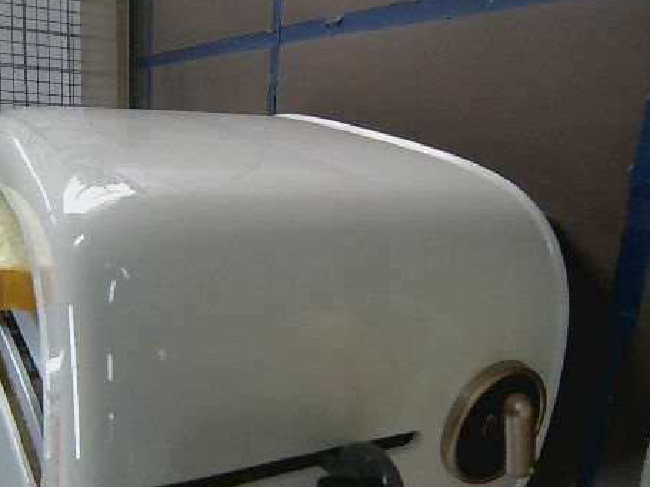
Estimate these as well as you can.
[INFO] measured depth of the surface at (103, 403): 0.142 metres.
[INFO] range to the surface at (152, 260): 0.147 metres.
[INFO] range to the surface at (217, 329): 0.150 metres.
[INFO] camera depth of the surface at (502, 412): 0.185 metres.
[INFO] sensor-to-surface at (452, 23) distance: 0.266 metres.
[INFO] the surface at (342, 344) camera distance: 0.164 metres.
